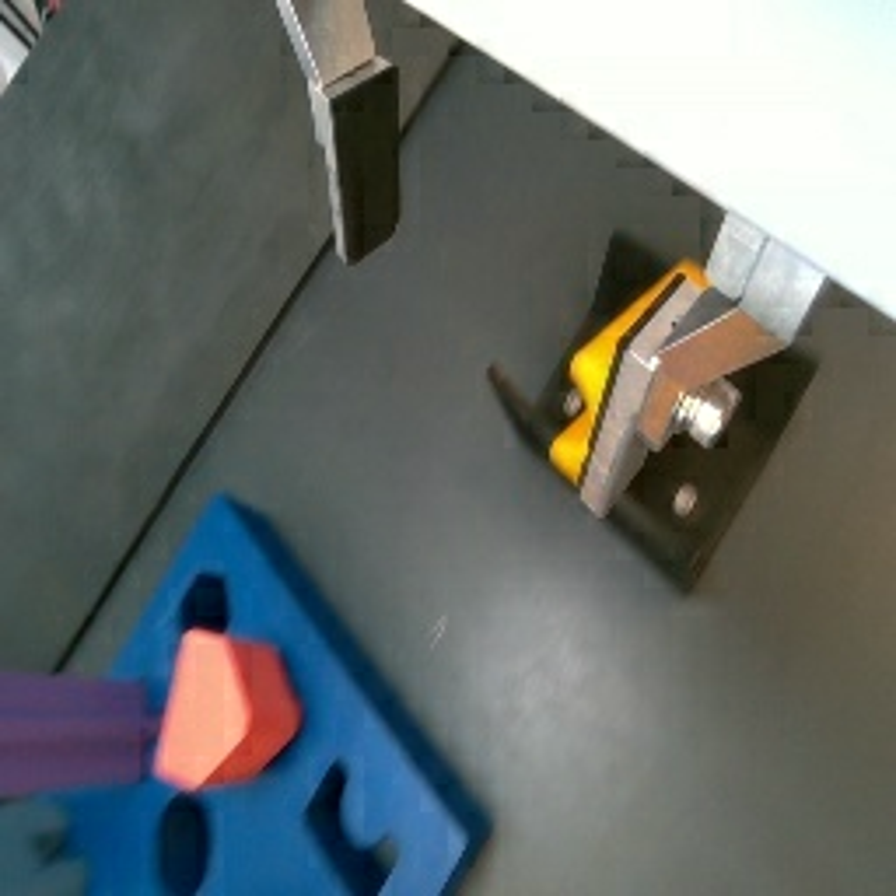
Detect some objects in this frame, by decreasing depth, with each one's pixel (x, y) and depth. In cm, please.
blue shape sorting board: [358, 803], 27.8 cm
purple block: [57, 733], 27.5 cm
red pentagon block: [232, 705], 26.0 cm

